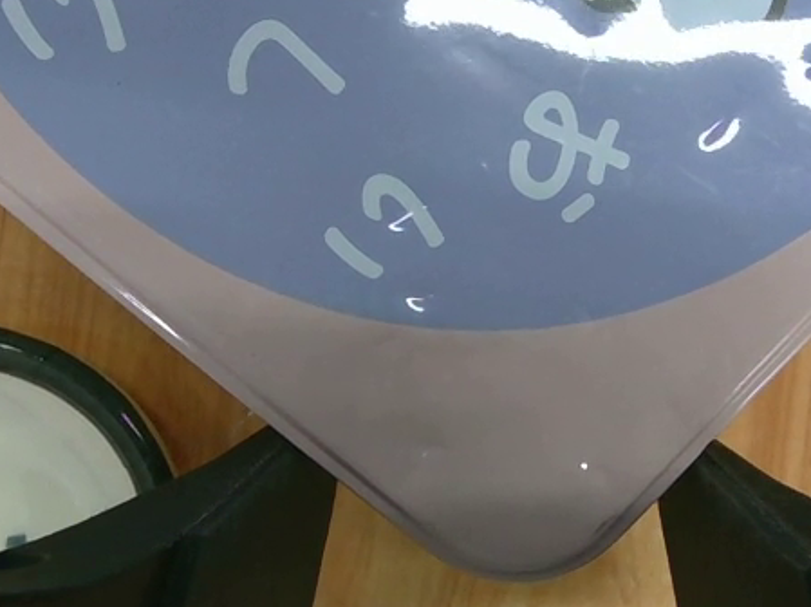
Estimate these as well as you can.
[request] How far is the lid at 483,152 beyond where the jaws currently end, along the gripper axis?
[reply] 0.009 m
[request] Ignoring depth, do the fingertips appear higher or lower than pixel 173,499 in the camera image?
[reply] higher
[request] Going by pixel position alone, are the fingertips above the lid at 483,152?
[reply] no
